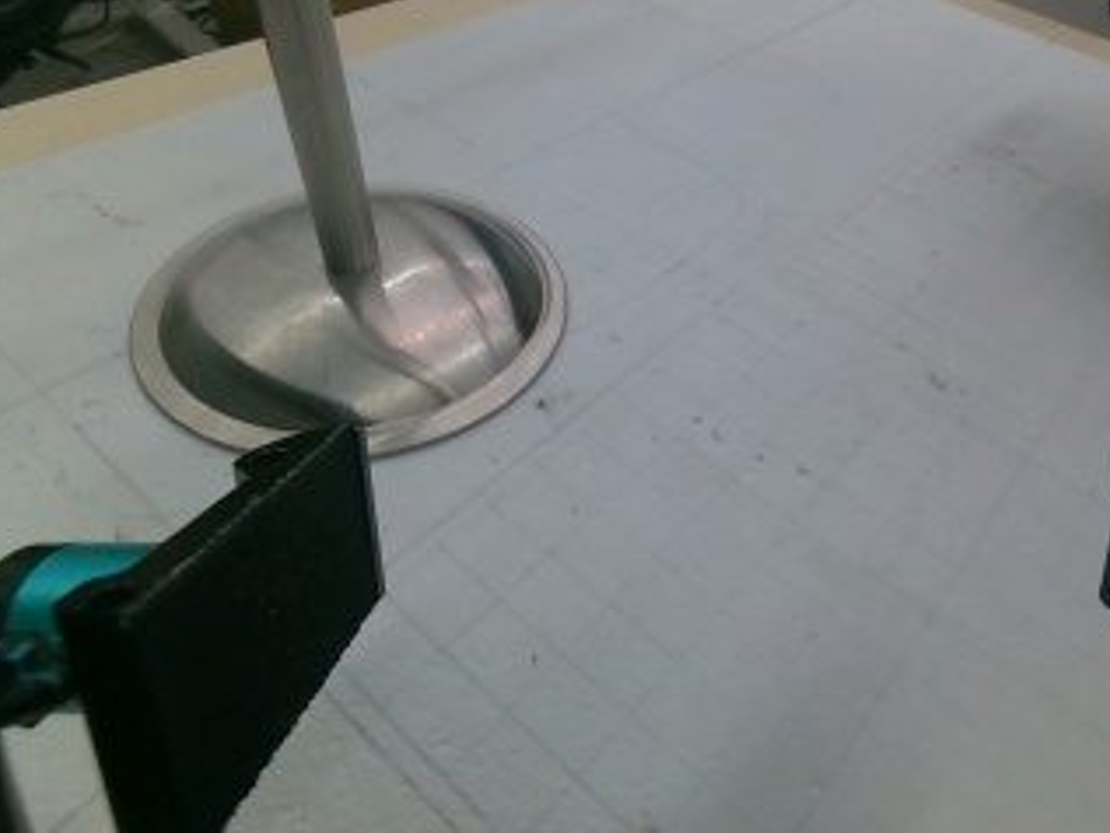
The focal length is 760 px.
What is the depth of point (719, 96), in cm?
42.1
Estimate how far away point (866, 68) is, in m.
0.469
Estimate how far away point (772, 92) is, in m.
0.430
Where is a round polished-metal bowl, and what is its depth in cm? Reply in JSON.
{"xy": [281, 351], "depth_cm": 25.0}
